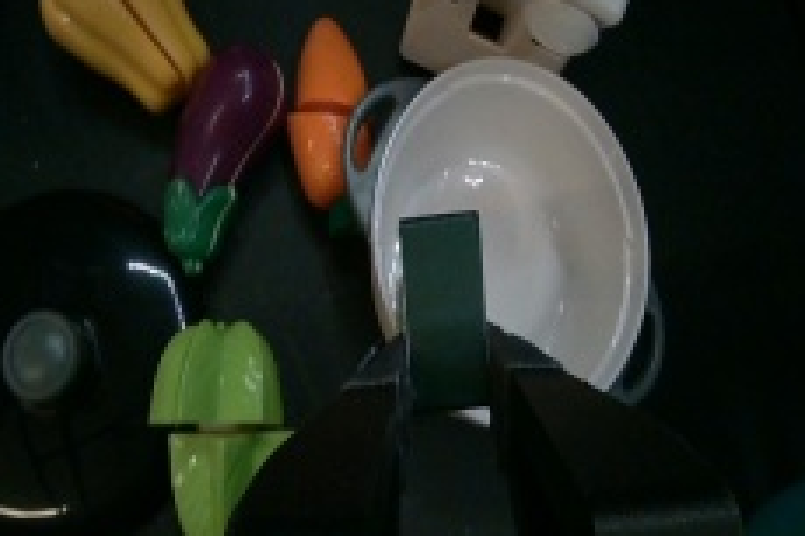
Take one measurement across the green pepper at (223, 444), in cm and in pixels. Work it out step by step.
Physical span ≈ 4.3 cm
Edges: (169, 460), (283, 427)
Span in pixels = √((283 - 169)² + (460 - 427)²) = 119 px
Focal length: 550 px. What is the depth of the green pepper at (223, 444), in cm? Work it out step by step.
Depth = focal length × physical span / span in pixels = 550 × 4.3 / 119 = 19.9 cm
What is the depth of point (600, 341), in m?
0.225
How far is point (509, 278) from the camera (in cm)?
25.5
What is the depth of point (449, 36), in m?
0.248
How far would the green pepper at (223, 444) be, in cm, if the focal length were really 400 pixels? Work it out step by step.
Depth = focal length × physical span / span in pixels = 400 × 4.3 / 119 = 14.5 cm
